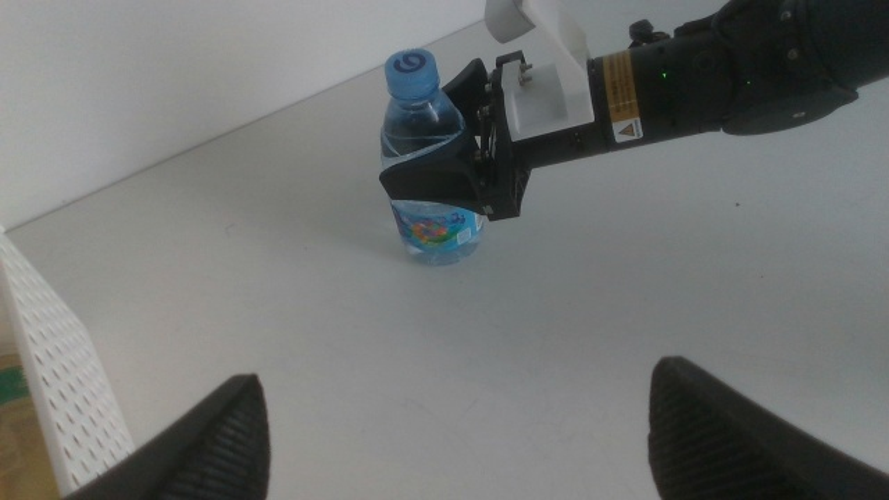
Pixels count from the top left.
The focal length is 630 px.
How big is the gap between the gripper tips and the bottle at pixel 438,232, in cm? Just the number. 31.3
